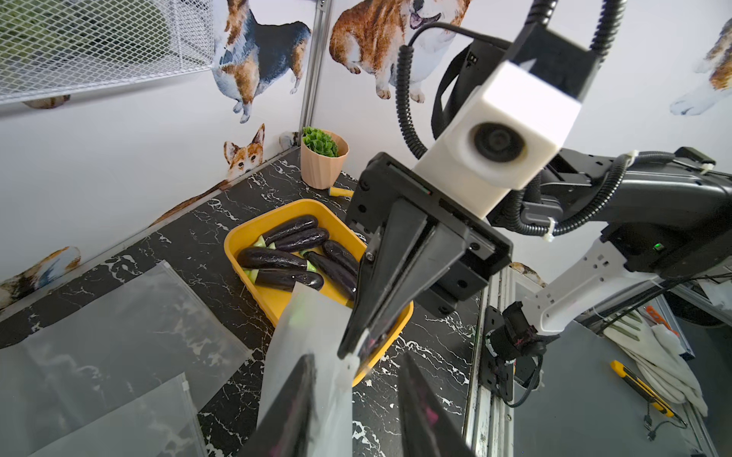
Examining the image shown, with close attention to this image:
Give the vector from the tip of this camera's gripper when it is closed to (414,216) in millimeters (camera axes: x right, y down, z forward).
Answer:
(30, -54, 41)

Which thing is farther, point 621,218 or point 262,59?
point 262,59

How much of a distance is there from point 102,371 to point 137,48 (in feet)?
1.34

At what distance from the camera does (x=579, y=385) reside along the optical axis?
0.59 metres

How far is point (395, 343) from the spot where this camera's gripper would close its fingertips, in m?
0.47

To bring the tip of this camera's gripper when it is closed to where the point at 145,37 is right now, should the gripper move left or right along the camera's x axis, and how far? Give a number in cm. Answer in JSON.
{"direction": "left", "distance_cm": 24.2}

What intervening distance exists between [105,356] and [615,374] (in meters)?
1.07

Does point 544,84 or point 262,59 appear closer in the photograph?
point 544,84

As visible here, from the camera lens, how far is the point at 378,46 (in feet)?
2.17

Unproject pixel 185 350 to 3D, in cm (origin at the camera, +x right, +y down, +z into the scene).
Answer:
(-27.6, 19.2, 41.1)

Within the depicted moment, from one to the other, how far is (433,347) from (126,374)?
0.53 m

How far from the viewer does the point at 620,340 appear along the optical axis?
69.4 cm

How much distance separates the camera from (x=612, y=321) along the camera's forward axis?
68.0cm

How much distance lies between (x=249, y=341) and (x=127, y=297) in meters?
0.21

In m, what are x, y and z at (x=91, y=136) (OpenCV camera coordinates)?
(-0.395, -0.120, 0.379)

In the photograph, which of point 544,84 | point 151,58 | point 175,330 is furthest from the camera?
point 175,330

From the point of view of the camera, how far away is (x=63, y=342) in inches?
14.62

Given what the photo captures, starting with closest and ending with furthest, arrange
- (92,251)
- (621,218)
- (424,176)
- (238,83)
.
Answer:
(424,176), (621,218), (92,251), (238,83)

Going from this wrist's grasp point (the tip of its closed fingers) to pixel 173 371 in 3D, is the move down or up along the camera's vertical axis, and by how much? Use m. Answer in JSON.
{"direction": "down", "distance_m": 0.163}

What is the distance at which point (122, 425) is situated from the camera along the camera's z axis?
1.107 ft

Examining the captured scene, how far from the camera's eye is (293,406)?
0.227 feet

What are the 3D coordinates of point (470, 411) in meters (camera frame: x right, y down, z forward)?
(0.214, 0.336, 0.484)

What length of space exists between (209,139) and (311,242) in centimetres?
31.1

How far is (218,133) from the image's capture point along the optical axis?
584 mm

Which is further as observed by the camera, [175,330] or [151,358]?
[175,330]

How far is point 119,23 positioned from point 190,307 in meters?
0.39

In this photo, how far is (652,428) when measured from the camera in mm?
571
